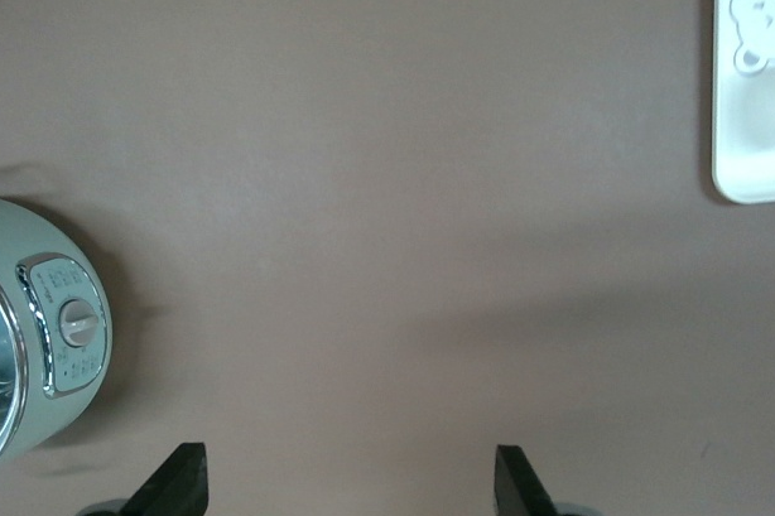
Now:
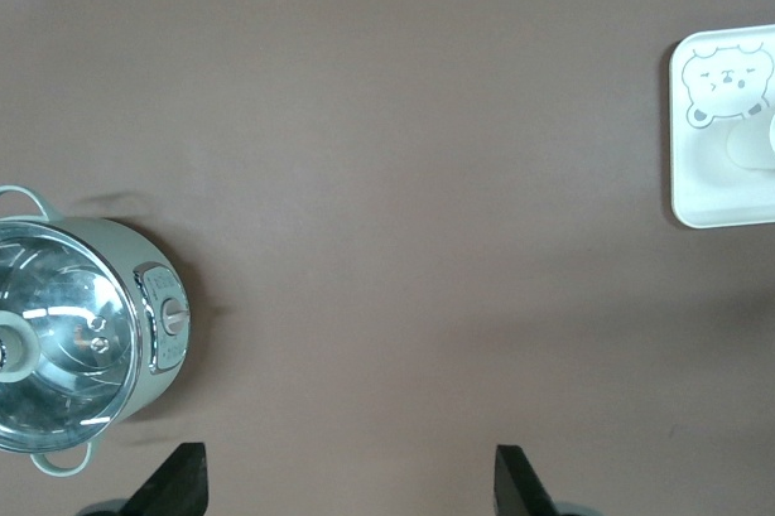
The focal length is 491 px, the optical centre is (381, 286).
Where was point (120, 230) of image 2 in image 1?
[12, 212]
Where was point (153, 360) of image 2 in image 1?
[48, 380]
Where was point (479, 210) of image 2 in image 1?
[471, 182]
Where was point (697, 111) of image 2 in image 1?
[747, 54]
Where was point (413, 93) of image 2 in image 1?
[387, 33]
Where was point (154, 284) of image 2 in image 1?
[48, 282]
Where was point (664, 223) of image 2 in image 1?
[702, 198]
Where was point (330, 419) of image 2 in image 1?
[290, 442]
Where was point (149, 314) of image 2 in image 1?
[39, 322]
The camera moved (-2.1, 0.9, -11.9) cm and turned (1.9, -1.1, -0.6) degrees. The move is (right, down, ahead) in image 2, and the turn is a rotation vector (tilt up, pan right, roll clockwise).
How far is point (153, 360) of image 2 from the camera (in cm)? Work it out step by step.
Same point in image 1: (48, 380)
Lens distortion: small
Corrected for the turn = (48, 380) rotated by (-1.9, 1.1, 0.6) degrees = (58, 392)
Disparity in x = 58 − 153 = -95 px
Pixels from centre = 58 − 381 = -323 px
Depth = (focal length × move right − pixels from centre × move ahead) ÷ disparity = (491 × (-2.1) − (-323) × (-11.9)) ÷ (-95) = (-1031.1 − 3843.7) ÷ (-95) = -4874.8 ÷ (-95) = 51.3 cm
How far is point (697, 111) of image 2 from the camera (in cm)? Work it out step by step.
Same point in image 1: (747, 54)
Lens distortion: small
Corrected for the turn = (747, 54) rotated by (-1.9, 1.1, 0.6) degrees = (759, 74)
Disparity in x = 759 − 697 = 62 px
Pixels from centre = 759 − 381 = 378 px
Depth = (focal length × move right − pixels from centre × move ahead) ÷ disparity = (491 × (-2.1) − 378 × (-11.9)) ÷ 62 = (-1031.1 − (-4498.2)) ÷ 62 = 3467.1 ÷ 62 = 55.9 cm
